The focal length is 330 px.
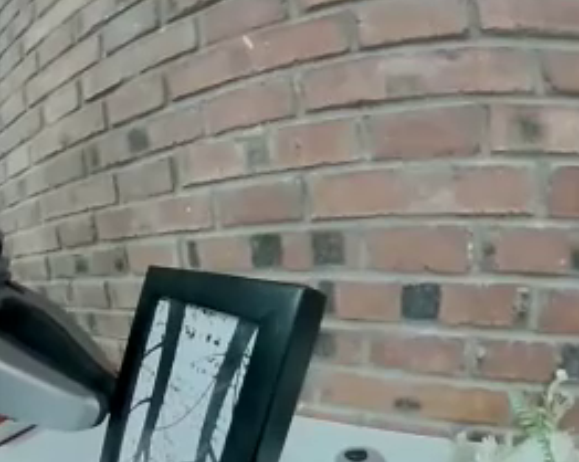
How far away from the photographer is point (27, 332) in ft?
0.51

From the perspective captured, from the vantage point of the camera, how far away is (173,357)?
0.13 metres

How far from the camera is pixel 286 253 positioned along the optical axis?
404 mm

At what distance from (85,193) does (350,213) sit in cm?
43.9

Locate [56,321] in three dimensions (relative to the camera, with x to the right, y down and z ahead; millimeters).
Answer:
(-141, 49, 168)

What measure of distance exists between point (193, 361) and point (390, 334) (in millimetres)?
297

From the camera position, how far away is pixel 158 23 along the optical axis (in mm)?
436

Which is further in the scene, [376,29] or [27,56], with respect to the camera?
[27,56]

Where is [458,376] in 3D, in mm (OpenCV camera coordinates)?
(196, 155, 339)

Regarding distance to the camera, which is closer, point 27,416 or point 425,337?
point 27,416

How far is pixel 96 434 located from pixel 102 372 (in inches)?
13.35

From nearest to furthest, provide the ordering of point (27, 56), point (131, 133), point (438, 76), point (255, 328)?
point (255, 328) → point (438, 76) → point (131, 133) → point (27, 56)

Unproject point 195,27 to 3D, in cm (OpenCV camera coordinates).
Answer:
(-11.3, -27.1, 41.7)

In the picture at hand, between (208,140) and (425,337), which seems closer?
(425,337)

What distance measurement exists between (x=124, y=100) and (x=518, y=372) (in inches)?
24.47

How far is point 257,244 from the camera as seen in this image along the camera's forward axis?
417 mm

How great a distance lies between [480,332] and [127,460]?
13.93 inches

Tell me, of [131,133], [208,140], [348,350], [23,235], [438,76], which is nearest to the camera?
[438,76]

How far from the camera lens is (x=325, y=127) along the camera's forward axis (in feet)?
1.23

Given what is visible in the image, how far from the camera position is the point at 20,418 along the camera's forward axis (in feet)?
0.38

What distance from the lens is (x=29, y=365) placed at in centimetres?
12.4

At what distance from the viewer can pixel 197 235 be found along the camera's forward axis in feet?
1.47

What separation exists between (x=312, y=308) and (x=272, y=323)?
0.01 metres
